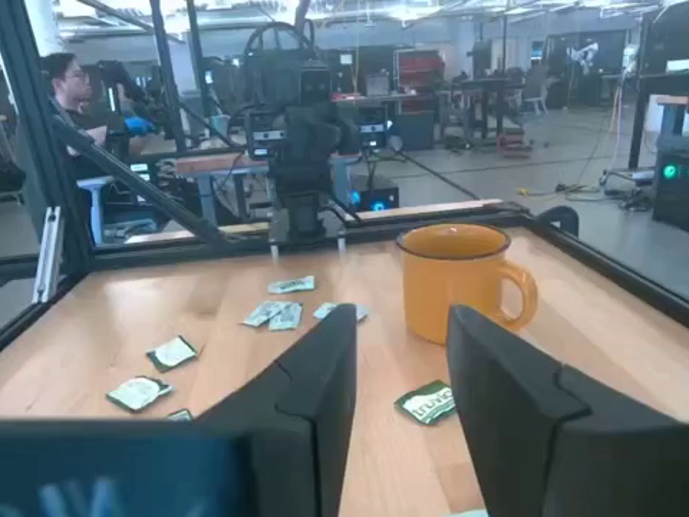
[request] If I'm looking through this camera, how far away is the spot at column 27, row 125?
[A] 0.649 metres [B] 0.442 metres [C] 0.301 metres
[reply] A
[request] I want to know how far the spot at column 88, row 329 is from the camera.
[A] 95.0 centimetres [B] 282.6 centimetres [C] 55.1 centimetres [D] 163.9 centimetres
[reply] C
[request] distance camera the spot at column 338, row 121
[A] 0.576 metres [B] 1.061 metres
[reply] A
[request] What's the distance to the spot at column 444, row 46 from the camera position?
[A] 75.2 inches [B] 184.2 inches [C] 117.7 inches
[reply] B
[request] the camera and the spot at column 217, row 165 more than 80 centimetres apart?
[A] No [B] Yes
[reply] B
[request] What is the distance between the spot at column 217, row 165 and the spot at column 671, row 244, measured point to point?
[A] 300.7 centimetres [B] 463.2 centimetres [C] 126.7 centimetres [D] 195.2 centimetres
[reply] A
